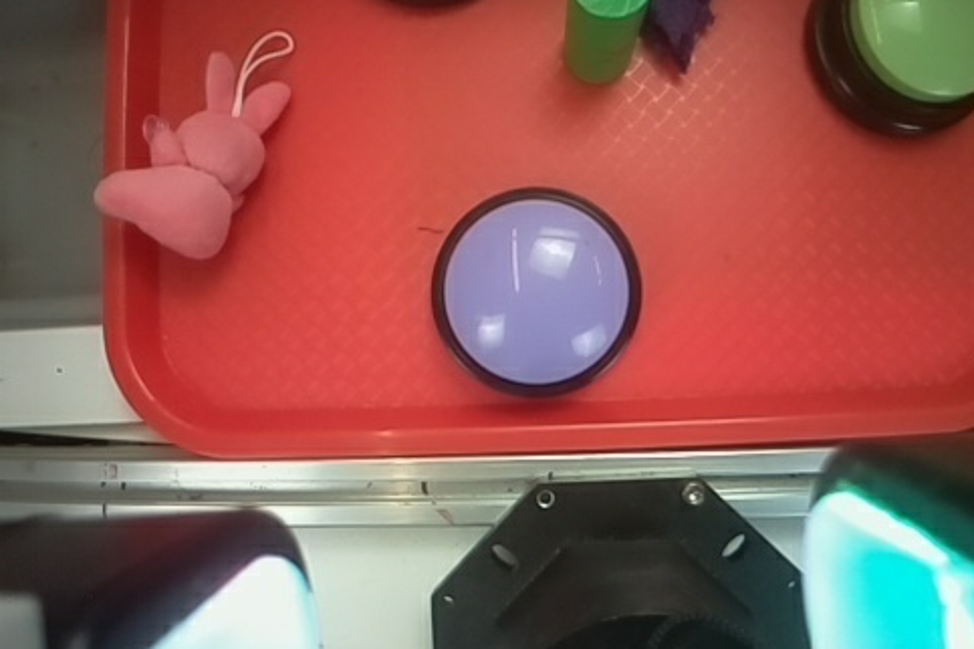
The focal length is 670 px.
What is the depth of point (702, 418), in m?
0.287
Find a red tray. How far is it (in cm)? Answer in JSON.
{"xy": [801, 323], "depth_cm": 29.3}
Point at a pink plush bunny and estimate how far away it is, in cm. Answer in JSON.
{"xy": [200, 176], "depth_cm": 26.3}
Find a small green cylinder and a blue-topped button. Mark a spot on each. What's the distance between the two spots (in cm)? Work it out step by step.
Small green cylinder: pixel (607, 11), depth ≈ 23.2 cm
Blue-topped button: pixel (535, 289), depth ≈ 26.0 cm
Offset across the image ≈ 10.1 cm
Depth offset = 26.0 − 23.2 = 2.8 cm
Distance = √(offset across the image² + depth offset²) = √(10.1² + 2.8²) = 10.5 cm
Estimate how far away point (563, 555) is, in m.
0.266
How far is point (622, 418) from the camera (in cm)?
28.8
